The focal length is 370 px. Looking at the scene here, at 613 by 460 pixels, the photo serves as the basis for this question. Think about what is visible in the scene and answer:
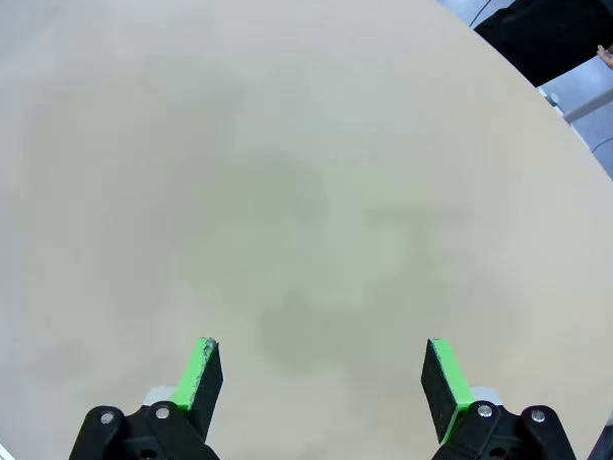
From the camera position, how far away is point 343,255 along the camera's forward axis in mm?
261

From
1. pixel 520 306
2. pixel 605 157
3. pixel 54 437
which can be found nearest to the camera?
pixel 54 437

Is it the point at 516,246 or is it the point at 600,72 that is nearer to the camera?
the point at 516,246

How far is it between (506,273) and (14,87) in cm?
47.0

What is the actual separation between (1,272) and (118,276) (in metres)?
0.111

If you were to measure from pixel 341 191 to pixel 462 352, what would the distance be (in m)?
0.159

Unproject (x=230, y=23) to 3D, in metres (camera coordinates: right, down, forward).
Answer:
(-0.066, -0.177, 0.278)

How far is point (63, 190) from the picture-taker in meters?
0.237

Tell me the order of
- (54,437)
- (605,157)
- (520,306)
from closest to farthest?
(54,437), (520,306), (605,157)

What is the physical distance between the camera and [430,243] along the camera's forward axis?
0.273m

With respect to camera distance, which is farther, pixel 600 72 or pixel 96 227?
pixel 600 72

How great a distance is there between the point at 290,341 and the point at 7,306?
0.227 meters

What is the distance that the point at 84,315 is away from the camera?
0.744 feet

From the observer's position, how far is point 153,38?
0.267 metres

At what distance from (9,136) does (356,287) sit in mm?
317

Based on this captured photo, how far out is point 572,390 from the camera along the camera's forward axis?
274 millimetres

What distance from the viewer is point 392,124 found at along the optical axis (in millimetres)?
284

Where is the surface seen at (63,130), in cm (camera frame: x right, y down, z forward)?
(-19.6, -8.1, 24.4)

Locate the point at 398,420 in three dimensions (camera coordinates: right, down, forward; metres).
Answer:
(0.069, 0.145, 0.247)

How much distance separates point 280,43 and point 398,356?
0.267 metres

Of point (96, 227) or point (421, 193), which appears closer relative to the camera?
point (96, 227)

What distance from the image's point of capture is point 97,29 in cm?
26.1

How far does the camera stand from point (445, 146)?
0.947 ft
